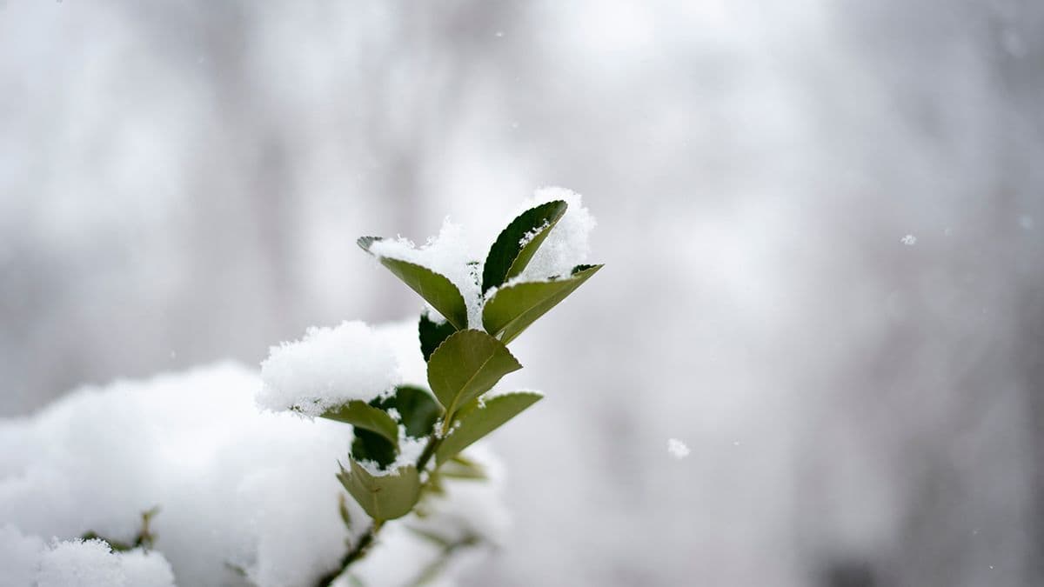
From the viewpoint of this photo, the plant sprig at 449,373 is 8.5 in away.
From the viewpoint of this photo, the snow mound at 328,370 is 9.3 in away.
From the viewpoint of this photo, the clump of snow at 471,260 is 9.2 in away.
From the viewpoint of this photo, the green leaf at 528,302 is 8.1 in away.
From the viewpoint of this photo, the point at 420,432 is 9.9 in away.
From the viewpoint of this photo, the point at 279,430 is 13.3 in away.
